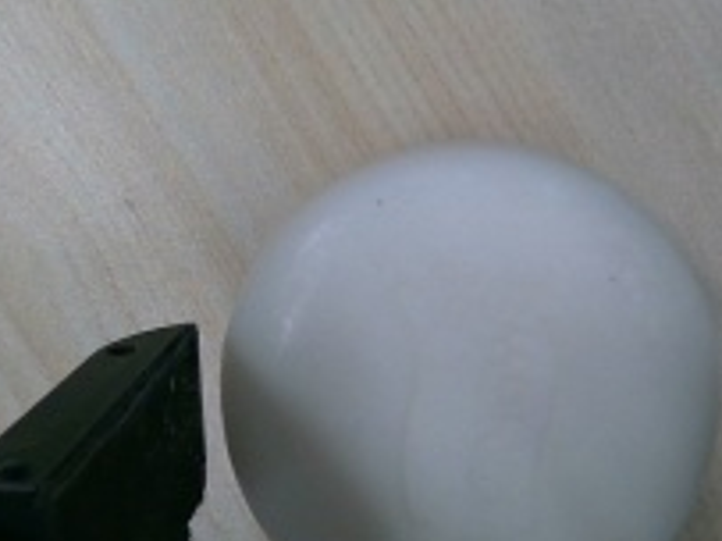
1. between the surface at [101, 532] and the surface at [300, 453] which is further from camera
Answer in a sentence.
The surface at [300, 453] is farther.
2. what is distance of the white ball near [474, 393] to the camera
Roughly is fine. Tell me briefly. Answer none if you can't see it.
Depth: 9 cm.
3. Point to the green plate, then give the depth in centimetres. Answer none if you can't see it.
none
